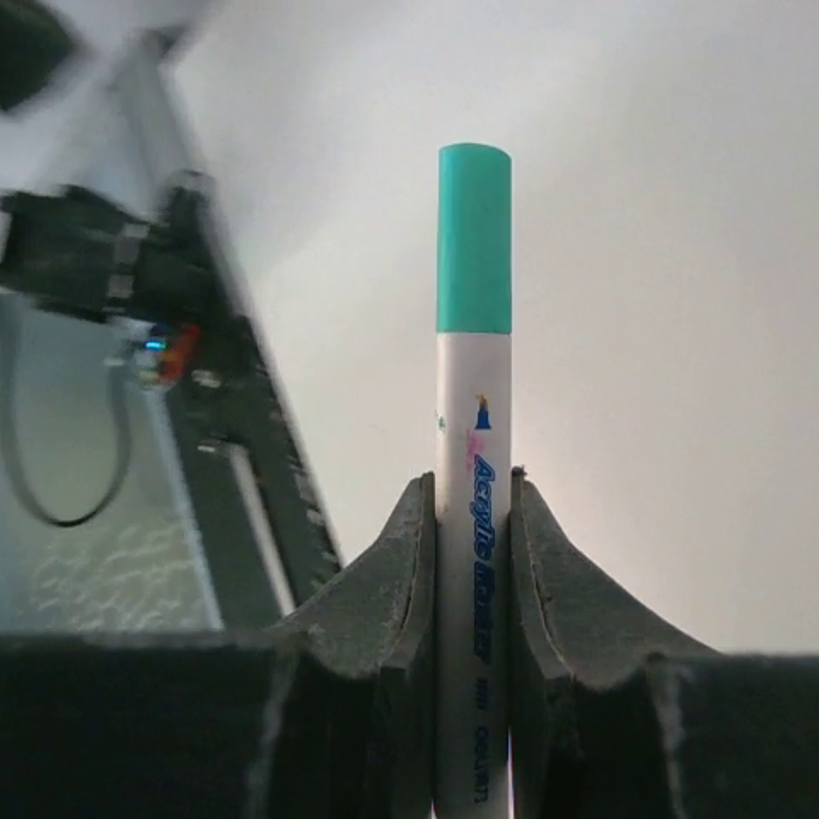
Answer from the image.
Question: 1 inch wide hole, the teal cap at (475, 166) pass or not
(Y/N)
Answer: Y

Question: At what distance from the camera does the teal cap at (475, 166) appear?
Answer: Roughly 4.6 inches

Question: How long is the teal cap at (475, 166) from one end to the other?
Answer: Roughly 1.2 inches

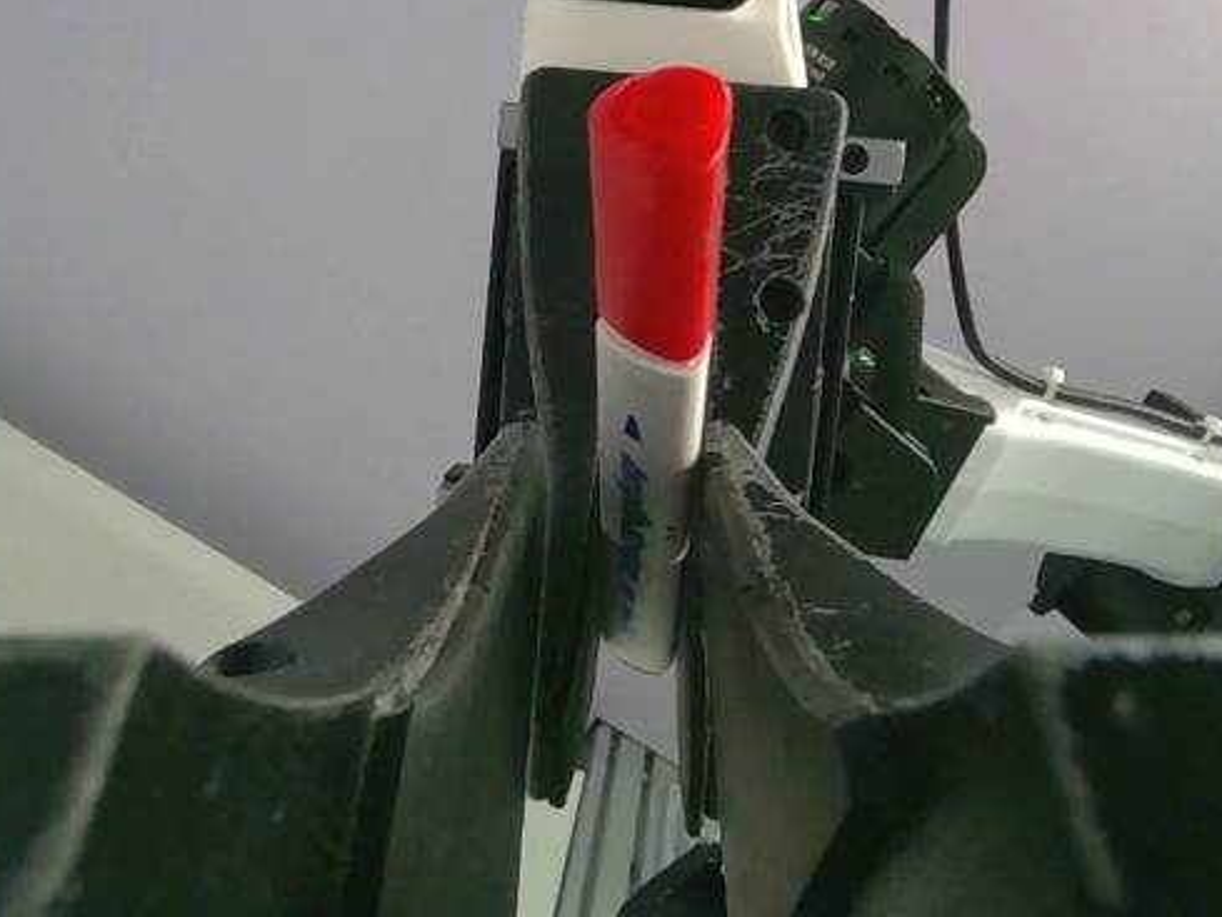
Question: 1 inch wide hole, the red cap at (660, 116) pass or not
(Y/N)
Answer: Y

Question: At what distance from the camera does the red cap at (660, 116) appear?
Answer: Roughly 3.7 inches

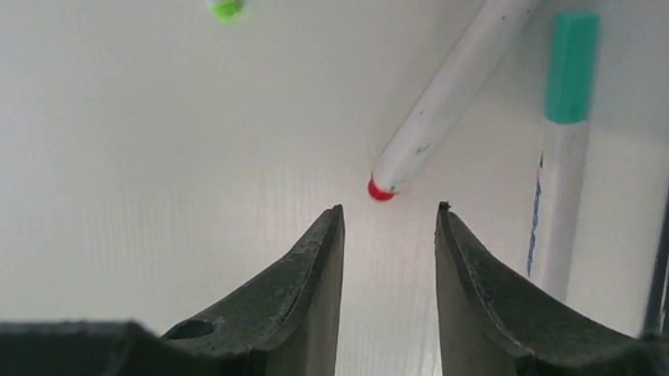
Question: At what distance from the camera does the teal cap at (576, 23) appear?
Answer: Roughly 5.9 inches

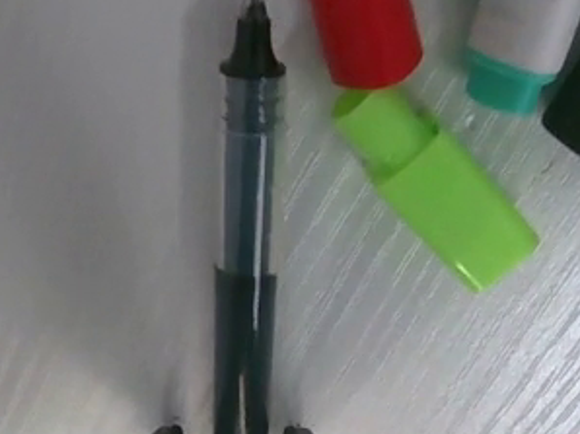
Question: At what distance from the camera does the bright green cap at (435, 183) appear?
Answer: Roughly 4.6 inches

